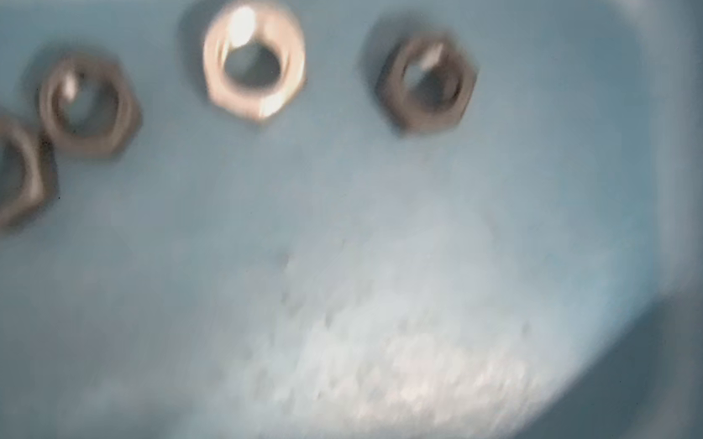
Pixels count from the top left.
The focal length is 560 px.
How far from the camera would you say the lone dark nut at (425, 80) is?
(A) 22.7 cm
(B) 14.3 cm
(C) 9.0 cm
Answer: (B) 14.3 cm
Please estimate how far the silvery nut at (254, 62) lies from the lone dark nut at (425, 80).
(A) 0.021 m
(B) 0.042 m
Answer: (B) 0.042 m
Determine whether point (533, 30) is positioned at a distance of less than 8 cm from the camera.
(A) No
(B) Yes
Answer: (A) No
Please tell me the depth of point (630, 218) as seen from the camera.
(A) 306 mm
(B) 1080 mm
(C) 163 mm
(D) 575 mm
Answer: (C) 163 mm
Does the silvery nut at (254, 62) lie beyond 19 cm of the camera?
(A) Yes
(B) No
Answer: (B) No
